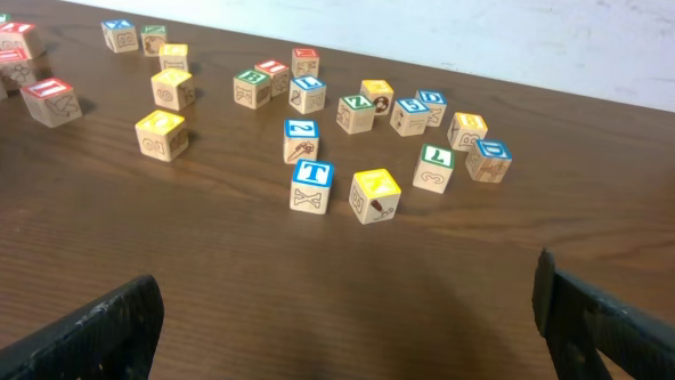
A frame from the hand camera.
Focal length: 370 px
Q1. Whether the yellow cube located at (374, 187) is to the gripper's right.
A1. yes

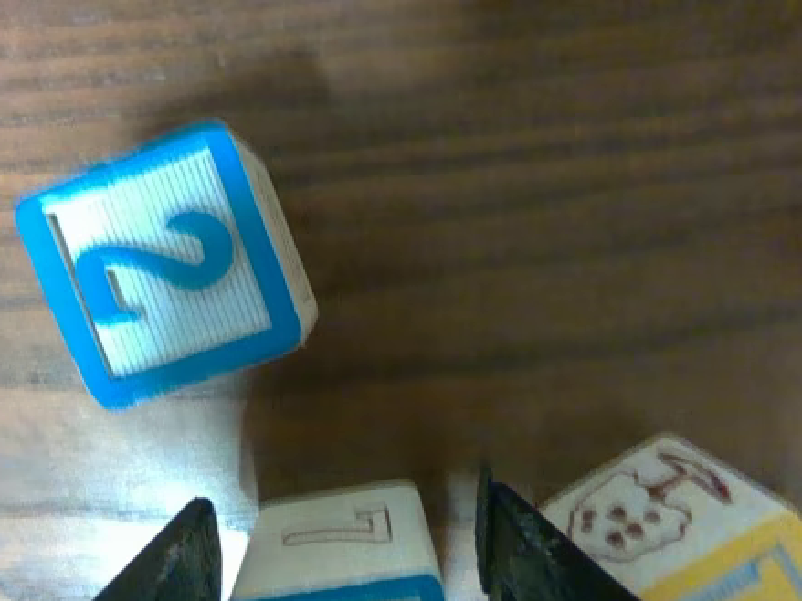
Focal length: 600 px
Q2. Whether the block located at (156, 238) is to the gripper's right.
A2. no

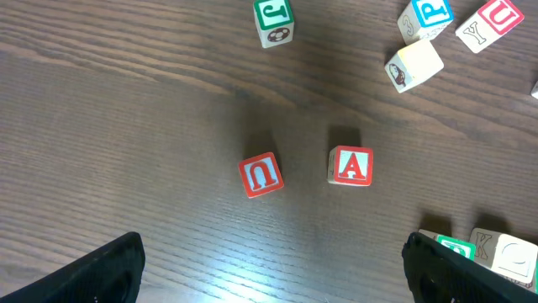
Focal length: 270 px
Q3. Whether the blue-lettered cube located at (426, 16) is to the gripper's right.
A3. yes

